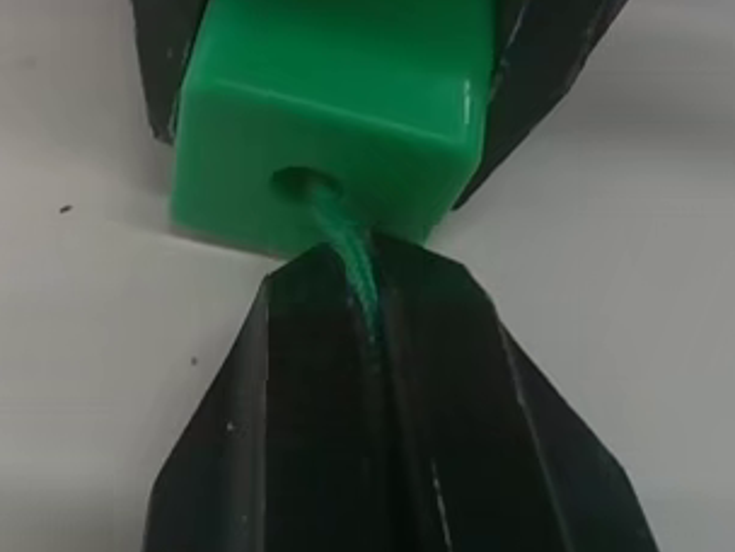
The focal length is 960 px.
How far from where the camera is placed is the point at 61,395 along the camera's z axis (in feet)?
0.303

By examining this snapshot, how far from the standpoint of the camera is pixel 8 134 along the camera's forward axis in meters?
0.104

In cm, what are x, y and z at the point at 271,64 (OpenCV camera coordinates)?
(-0.9, -1.9, 8.5)

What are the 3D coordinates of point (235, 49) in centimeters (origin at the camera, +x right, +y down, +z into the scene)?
(-1.2, -2.1, 8.5)

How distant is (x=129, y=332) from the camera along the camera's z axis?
9.7 centimetres

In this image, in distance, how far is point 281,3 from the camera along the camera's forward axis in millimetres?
88

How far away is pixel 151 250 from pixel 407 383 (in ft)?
0.137

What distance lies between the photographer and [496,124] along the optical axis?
0.096 meters

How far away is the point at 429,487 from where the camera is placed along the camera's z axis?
2.50 inches

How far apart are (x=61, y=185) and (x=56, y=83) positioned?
1.3cm

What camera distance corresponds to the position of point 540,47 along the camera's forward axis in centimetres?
9.1

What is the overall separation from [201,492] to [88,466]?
0.028m

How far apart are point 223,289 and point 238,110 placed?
0.91 inches

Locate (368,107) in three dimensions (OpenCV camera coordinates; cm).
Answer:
(0.0, -1.5, 8.6)

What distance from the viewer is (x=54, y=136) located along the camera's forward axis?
10.5 cm

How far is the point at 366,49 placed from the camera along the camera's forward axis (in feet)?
0.288

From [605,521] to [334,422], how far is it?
0.019m
